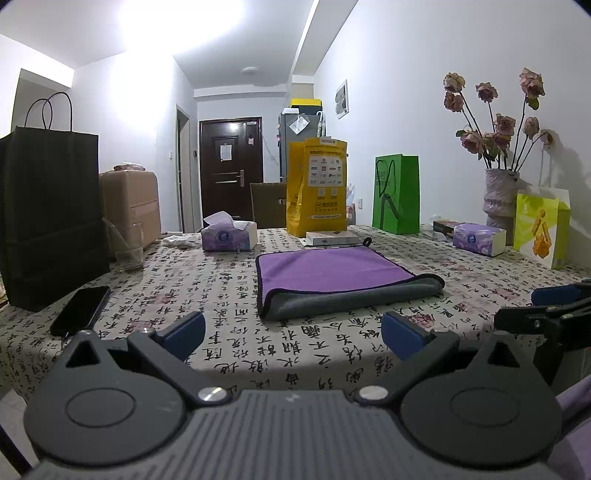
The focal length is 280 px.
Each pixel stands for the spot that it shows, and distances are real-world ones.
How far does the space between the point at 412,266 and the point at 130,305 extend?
0.549m

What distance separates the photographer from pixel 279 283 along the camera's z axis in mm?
475

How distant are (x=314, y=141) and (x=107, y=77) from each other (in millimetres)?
3304

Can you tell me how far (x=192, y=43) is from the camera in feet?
8.459

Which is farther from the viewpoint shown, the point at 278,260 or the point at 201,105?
the point at 201,105

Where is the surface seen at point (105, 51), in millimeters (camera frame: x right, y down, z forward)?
(-2303, -2368, 2096)

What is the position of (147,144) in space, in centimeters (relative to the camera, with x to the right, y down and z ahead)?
(-165.0, -113.7, 261.5)

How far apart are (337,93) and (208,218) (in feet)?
8.356

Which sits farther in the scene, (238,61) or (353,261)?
(238,61)

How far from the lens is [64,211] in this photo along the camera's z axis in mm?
393

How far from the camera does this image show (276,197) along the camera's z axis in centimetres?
155.3

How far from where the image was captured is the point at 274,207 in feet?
5.093

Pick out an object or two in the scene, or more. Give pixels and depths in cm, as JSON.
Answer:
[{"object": "table", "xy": [229, 295], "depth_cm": 43.3}, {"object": "dark phone", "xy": [81, 310], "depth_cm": 32.8}]

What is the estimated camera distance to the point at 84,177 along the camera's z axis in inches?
17.50

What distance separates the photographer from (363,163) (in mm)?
2189

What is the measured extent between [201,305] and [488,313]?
0.433 meters

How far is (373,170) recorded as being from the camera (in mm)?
2006

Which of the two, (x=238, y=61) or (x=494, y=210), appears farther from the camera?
(x=238, y=61)
